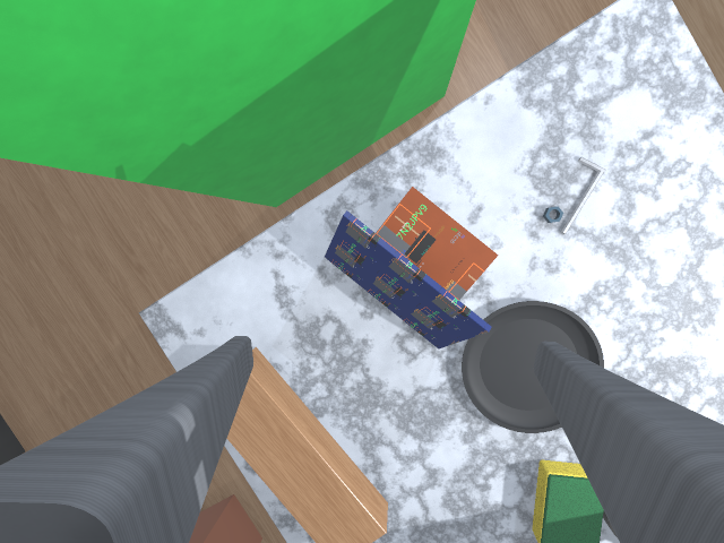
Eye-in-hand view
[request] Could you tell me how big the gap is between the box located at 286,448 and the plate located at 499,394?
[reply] 161 mm.
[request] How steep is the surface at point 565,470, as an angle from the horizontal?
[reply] 89 degrees.
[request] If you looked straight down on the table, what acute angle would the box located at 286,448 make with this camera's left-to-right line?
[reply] 50 degrees.
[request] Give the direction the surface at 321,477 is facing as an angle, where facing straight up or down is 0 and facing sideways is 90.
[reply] 0 degrees.
